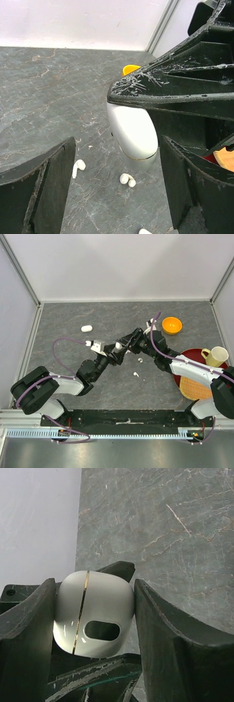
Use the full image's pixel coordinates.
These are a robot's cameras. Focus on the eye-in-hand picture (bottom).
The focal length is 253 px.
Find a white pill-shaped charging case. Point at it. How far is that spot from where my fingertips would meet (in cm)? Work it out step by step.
Where the fingertips would meet: pixel (96, 584), depth ≈ 14.9 cm
White pill-shaped charging case: pixel (100, 610), depth ≈ 13.5 cm
Ahead = object depth − fingertip depth = 13.5 − 14.9 = -1.4 cm
Right of the fingertips ≈ 0.2 cm
Down from the fingertips ≈ 1.2 cm
Total distance = √(ahead² + right² + down²) = √((-1.4)² + 0.2² + 1.2²) = 1.9 cm
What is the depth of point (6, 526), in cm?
67.6
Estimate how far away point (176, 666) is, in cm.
6.5
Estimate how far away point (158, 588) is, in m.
0.390
